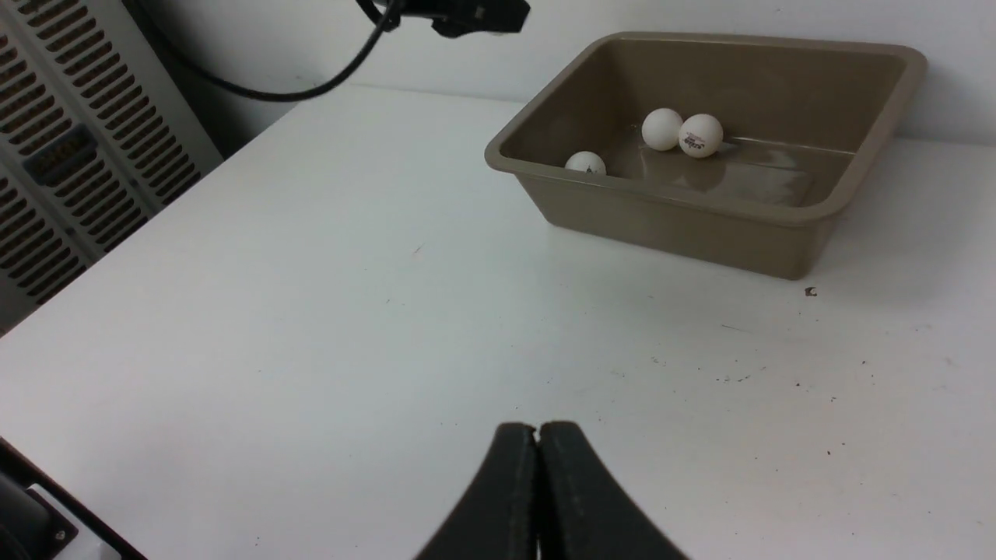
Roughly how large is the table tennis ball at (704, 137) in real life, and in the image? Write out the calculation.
Actual size ≈ 4.0 cm
Edge pixels: (681, 126), (719, 145)
Apparent size = √((719 − 681)² + (145 − 126)²) = 42 px
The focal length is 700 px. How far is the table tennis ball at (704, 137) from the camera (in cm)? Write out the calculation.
Depth = focal length × actual size / apparent size = 700 × 4.0 / 42 = 66.7 cm
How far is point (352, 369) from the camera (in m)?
0.603
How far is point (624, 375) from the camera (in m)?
0.521
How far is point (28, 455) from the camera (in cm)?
63.9
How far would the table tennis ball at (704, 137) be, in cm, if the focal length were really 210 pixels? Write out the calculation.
Depth = focal length × actual size / apparent size = 210 × 4.0 / 42 = 20.0 cm
